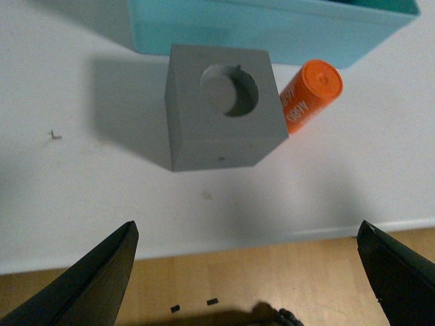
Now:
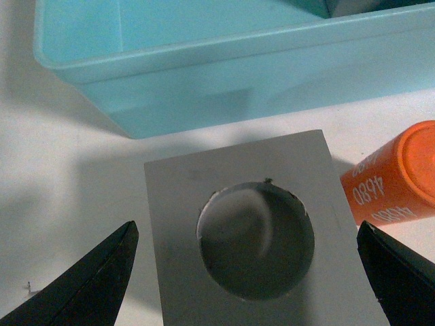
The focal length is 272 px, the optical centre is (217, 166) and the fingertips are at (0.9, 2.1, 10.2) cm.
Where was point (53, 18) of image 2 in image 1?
out of view
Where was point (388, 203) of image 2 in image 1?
[295, 101]
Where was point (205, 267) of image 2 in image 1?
[203, 97]
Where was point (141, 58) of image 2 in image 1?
out of view
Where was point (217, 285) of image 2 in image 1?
[209, 106]
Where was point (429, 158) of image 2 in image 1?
[316, 74]
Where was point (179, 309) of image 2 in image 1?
[189, 111]
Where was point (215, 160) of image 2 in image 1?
[211, 51]
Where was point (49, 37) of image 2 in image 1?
out of view
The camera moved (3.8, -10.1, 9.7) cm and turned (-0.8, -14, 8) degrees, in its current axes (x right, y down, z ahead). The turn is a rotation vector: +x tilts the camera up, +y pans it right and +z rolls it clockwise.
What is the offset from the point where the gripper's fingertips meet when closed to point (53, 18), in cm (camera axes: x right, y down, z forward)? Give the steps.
Same point in image 1: out of view, so can't triangulate
Depth ≈ 13.5 cm
Right of the camera ≈ -8.2 cm
Down from the camera ≈ -7.5 cm
Offset = (right, down, depth) - fingertips = (-8.2, -7.5, 13.5) - (0.9, 2.1, 10.2) = (-9.1, -9.6, 3.3) cm
Is that point where the fingertips would close? no
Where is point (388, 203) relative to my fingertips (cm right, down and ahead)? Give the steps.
Same point in image 1: (295, 101)
Lens distortion: small
Corrected for the turn = (295, 101) rotated by (0.8, 14, -8) degrees = (363, 74)
Parallax in y = 74 - 203 = -129 px
Pixels from centre = 74 - 166 = -92 px
Depth = (focal length · move down - pixels from centre · move ahead) / parallax = (272 · (-10.1) - (-92) · 9.7) / (-129) = (-2747.2 - (-892.4)) / (-129) = -1854.8 / (-129) = 14.4 cm
Right of the camera ≈ 9.2 cm
Down from the camera ≈ 2.0 cm
Offset = (right, down, depth) - fingertips = (9.2, 2.0, 14.4) - (0.9, 2.1, 10.2) = (8.3, -0.1, 4.2) cm
Is that point where the fingertips would close? no
